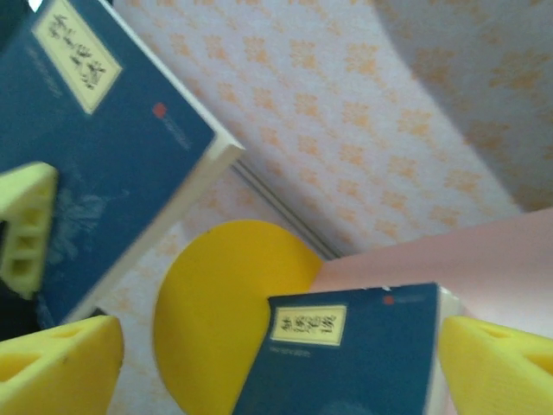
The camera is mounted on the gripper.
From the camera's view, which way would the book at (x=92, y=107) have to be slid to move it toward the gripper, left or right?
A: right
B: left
A
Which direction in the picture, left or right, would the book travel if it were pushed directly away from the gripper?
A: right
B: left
B
